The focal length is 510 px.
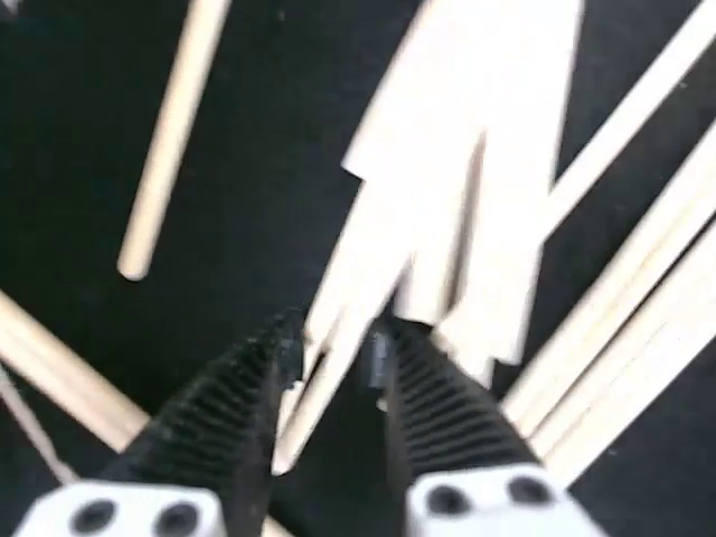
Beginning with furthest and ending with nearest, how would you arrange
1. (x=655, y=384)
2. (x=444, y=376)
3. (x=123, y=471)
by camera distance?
(x=655, y=384) > (x=444, y=376) > (x=123, y=471)

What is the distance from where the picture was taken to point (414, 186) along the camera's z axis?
4.57 inches

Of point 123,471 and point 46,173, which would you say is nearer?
point 123,471

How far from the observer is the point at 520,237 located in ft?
0.39

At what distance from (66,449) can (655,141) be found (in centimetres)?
17.4

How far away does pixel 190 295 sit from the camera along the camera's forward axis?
13.0 cm

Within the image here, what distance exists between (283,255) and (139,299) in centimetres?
4.0

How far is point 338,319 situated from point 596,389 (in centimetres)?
6.8

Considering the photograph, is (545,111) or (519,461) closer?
(519,461)

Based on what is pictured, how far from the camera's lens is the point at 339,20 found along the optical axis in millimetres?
108

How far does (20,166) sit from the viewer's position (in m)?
0.12

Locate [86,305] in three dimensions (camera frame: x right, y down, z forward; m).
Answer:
(-0.069, 0.012, 0.133)

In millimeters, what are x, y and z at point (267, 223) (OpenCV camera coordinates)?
(-20, -9, 123)

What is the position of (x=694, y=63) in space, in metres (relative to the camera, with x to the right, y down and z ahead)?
(0.071, -0.041, 0.105)

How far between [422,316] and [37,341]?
0.334 ft

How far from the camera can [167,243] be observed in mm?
126

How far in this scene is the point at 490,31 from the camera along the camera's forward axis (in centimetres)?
10.5

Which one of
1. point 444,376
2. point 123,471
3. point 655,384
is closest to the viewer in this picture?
point 123,471

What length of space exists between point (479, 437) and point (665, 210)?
0.222 ft

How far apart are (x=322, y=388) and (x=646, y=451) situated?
8.8cm

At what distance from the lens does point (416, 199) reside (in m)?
0.12

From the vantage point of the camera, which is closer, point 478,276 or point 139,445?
point 139,445

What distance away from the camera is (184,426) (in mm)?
93
